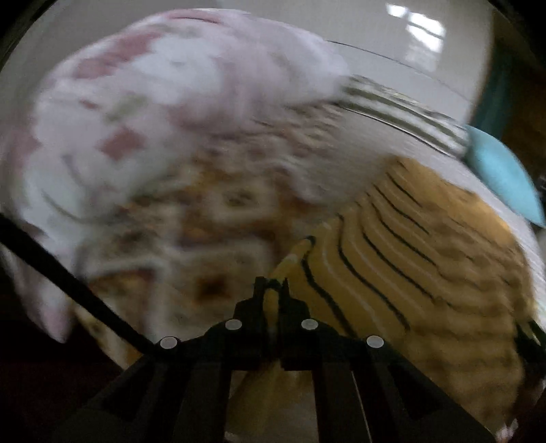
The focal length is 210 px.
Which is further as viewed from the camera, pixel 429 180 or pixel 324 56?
pixel 324 56

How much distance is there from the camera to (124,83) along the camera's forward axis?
0.156 m

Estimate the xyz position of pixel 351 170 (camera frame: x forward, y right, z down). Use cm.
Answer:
(32.0, 13.3, -9.7)

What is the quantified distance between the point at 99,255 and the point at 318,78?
1.759 feet

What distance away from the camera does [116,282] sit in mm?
170

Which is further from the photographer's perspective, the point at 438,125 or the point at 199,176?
the point at 438,125

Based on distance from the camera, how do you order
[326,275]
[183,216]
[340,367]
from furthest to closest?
[183,216], [326,275], [340,367]

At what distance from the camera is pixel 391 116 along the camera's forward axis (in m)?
0.457

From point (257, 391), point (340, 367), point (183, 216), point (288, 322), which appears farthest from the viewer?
point (183, 216)

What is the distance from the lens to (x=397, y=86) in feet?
4.583

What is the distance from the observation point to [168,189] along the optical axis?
27.2 cm

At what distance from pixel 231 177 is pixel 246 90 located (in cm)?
15.4

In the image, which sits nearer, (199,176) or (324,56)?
(199,176)

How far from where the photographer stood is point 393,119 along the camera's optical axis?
18.14 inches

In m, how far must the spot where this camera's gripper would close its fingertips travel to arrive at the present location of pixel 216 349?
0.068

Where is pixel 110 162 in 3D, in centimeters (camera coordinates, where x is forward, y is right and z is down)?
(17.8, -18.3, -7.5)

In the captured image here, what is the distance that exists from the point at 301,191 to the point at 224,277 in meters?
0.155

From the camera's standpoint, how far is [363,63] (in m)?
1.377

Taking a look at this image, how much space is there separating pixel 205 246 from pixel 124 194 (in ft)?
0.447

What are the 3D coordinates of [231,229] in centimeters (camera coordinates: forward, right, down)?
(23.9, -4.6, 0.1)

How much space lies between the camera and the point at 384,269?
7.77 inches

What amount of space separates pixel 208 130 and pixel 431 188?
400 mm

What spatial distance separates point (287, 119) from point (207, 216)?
311 mm

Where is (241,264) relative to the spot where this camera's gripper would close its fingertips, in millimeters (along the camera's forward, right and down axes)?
(82, -30, 2)

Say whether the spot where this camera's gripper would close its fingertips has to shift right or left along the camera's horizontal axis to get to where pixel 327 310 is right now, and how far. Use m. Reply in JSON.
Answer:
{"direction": "right", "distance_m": 0.047}

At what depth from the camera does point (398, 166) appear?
32.8 cm

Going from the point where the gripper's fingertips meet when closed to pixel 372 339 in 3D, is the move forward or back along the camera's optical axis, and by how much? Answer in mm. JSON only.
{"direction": "back", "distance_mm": 63}
